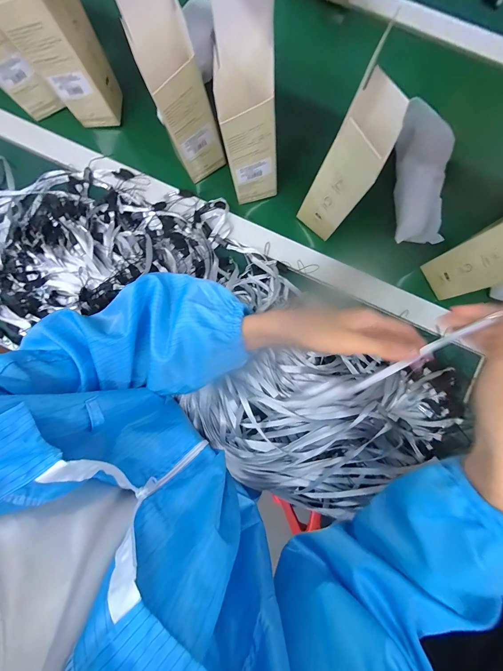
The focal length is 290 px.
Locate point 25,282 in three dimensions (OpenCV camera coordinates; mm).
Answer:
(-347, -81, 440)

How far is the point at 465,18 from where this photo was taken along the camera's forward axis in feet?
1.675

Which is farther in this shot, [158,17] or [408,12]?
[408,12]

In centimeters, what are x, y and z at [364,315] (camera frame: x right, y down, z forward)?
(11.8, -2.1, 30.0)

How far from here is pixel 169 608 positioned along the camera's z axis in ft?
0.618

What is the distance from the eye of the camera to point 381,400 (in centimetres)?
38.5

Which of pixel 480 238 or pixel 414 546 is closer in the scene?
pixel 414 546

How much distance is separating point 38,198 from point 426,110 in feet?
1.970

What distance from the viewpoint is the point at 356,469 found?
0.395 meters

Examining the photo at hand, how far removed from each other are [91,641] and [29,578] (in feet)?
0.176

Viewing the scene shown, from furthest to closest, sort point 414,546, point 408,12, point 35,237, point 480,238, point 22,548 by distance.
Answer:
1. point 408,12
2. point 35,237
3. point 480,238
4. point 414,546
5. point 22,548

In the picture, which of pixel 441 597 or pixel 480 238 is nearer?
pixel 441 597

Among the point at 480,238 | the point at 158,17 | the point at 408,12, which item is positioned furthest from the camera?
the point at 408,12

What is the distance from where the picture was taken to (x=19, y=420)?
0.706ft

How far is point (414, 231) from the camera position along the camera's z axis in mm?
414

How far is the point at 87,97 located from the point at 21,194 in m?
0.182

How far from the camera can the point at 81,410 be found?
26.5 cm

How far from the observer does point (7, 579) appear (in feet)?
0.540

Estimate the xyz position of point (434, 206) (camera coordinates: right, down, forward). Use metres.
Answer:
(0.277, -0.194, 0.431)

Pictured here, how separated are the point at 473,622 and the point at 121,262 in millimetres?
545

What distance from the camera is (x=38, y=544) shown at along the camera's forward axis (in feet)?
0.612

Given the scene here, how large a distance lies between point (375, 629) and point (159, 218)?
0.536 metres

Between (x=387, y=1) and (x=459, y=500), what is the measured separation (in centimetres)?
77.6
